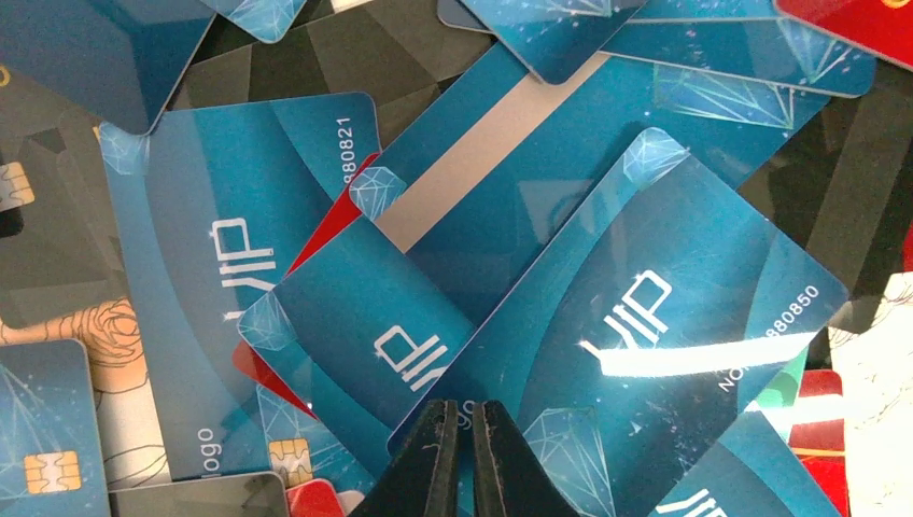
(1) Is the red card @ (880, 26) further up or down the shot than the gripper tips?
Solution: The red card @ (880, 26) is further up in the shot.
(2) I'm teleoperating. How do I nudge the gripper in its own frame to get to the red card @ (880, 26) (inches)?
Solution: 3.1 inches to the right, 2.9 inches up and 1.2 inches forward to get there.
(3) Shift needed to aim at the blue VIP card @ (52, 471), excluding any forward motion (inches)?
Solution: Move 3.4 inches to the left and 0.4 inches down to align with the blue VIP card @ (52, 471).
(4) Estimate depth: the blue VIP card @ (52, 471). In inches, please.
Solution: About 3.8 inches.
